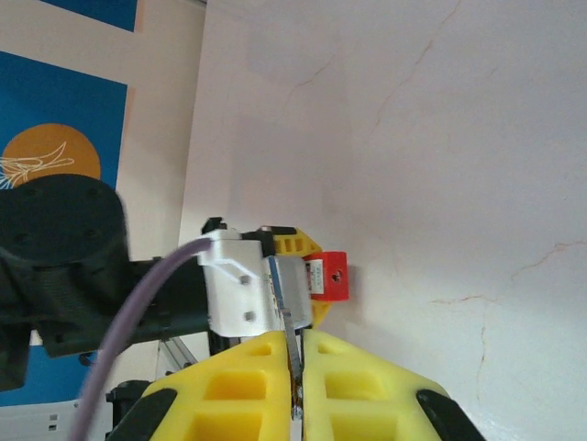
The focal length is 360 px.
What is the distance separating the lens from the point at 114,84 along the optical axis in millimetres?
719

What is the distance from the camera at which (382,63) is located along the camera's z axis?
30.0 cm

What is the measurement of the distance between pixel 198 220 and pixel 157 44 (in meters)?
0.398

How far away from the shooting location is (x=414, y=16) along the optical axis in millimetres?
275

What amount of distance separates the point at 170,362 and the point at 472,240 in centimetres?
67.7

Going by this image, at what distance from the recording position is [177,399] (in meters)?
0.061

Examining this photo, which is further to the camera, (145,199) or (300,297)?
(145,199)

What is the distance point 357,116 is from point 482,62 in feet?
0.376

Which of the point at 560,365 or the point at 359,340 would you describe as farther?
the point at 359,340

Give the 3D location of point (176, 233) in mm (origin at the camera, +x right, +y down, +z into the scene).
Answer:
(-257, 30, 804)

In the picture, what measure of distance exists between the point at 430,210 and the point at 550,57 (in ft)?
0.353

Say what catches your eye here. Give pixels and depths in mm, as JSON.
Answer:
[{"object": "key", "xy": [293, 354], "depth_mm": 78}]

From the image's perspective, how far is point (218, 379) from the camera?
0.070 metres

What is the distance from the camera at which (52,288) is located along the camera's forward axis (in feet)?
0.567

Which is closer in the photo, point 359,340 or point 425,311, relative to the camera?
point 425,311

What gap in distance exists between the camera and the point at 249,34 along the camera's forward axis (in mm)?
549

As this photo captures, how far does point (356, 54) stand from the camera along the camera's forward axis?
329mm

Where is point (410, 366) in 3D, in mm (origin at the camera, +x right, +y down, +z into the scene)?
(82, 101, 249)
